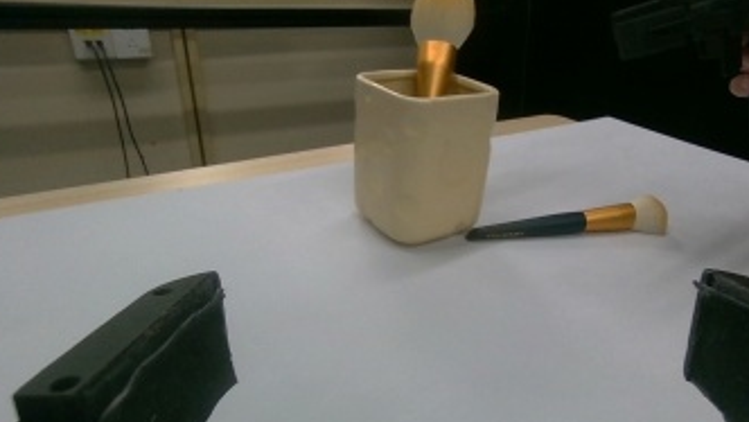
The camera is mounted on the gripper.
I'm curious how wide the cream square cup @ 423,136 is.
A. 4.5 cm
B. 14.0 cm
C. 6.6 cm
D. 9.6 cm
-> D. 9.6 cm
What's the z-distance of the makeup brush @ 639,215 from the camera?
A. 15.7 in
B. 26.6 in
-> A. 15.7 in
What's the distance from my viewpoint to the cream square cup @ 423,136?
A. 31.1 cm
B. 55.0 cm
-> A. 31.1 cm
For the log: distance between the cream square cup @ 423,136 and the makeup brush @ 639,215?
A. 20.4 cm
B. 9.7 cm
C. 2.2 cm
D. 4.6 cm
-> A. 20.4 cm
